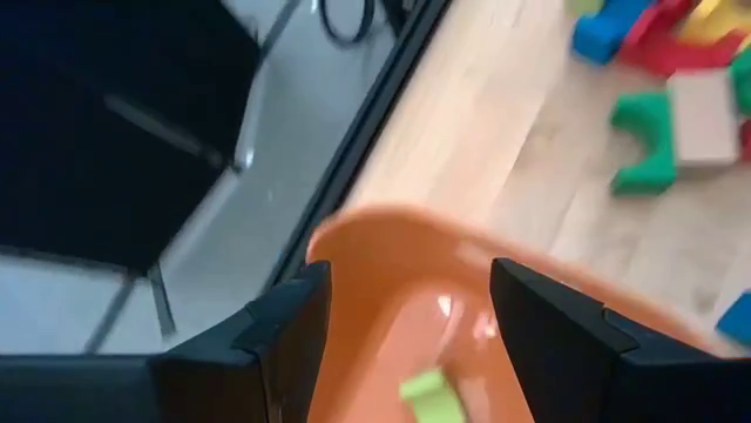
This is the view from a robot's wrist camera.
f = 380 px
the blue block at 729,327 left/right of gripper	Right.
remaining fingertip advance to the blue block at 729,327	0.084 metres.
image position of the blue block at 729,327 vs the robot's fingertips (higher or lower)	Lower.
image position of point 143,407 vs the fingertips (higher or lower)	Lower.
